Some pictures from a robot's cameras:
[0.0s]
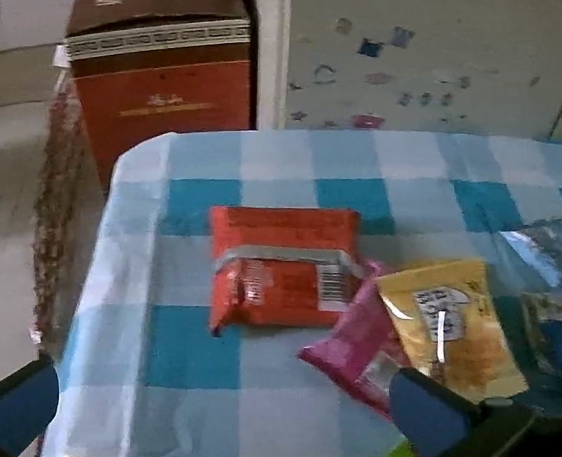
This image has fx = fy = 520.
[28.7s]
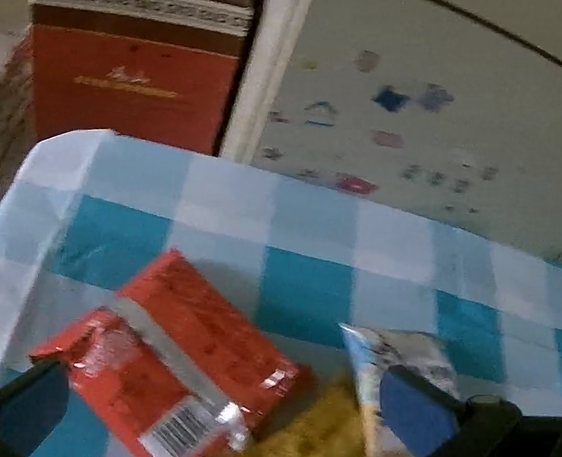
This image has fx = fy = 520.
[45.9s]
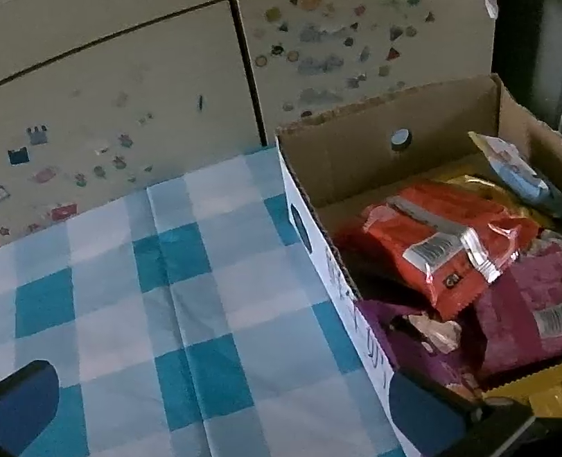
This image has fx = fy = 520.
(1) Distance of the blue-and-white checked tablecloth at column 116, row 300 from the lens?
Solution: 36.4 centimeters.
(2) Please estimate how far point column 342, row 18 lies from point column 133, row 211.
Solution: 24.0 centimeters.
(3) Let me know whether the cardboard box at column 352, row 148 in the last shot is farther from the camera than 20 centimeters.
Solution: Yes.
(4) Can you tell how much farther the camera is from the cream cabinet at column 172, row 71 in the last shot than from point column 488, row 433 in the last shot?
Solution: 29.7 centimeters.
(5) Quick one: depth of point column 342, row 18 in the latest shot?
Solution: 40.2 centimeters.
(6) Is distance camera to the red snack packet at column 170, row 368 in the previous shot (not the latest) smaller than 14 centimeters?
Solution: No.
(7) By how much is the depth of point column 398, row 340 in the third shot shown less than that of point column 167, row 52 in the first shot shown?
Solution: 30.9 centimeters.
